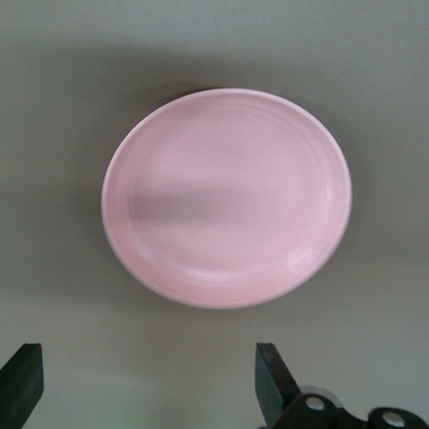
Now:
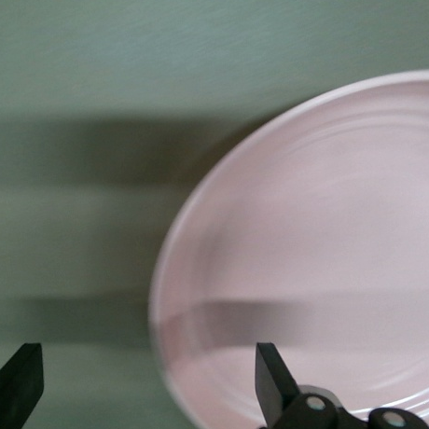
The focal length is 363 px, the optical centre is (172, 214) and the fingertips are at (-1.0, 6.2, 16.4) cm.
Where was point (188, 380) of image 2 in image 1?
[119, 233]
